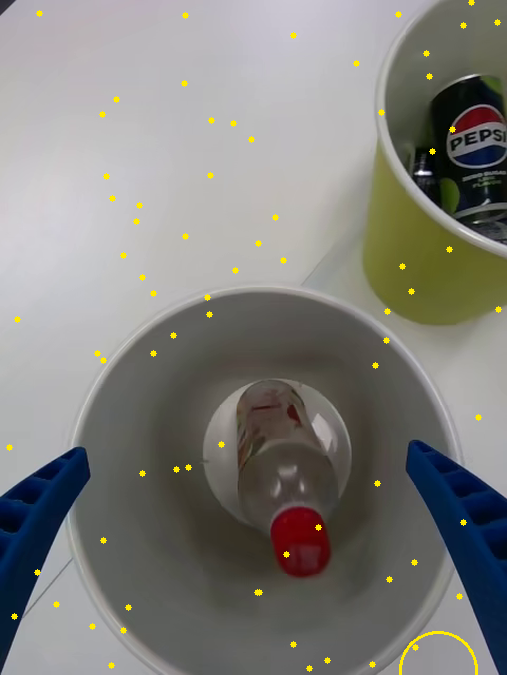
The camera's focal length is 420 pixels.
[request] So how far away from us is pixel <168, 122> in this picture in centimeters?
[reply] It's about 52.1 centimetres away.
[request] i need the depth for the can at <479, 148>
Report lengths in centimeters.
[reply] Looks like 31.1 centimetres.
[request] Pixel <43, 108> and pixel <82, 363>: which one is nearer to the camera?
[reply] That's pixel <82, 363>.
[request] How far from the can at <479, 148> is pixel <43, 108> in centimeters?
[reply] Around 52.6 centimetres.
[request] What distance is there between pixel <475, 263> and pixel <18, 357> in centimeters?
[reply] That's roughly 46.5 centimetres.
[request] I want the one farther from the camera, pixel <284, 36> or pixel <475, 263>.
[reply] Pixel <284, 36> sits farther back.
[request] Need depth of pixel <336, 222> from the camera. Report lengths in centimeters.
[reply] The depth is 47.4 centimetres.
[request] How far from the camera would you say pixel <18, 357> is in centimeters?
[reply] It's about 47.3 centimetres away.
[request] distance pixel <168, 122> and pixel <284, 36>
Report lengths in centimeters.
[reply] That's roughly 19.0 centimetres.
